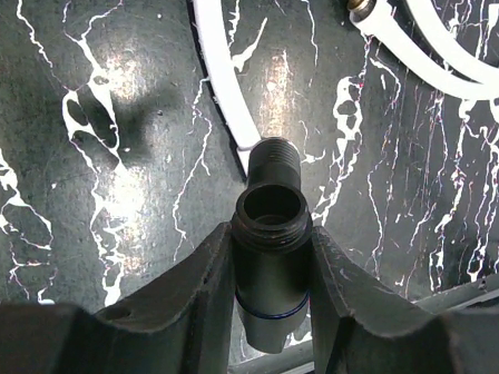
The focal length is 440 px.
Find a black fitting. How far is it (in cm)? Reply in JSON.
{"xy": [281, 309], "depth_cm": 13.5}
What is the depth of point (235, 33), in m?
0.243
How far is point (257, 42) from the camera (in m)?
0.251
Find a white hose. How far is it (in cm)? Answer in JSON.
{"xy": [491, 82], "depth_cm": 34.3}
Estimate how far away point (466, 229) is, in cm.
41.1
